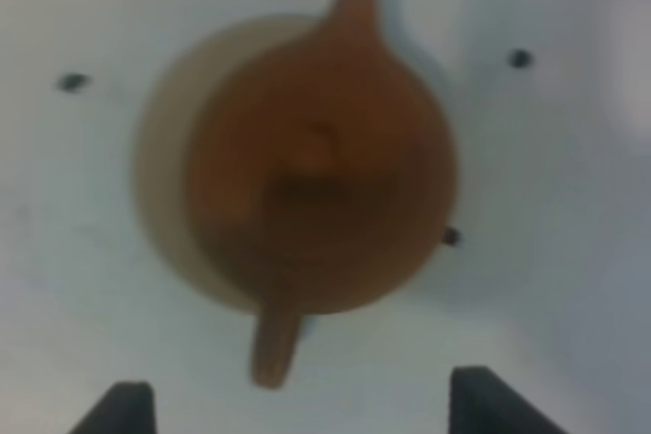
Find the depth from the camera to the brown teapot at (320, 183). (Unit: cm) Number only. 20.6
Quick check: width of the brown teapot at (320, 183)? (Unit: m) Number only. 0.082
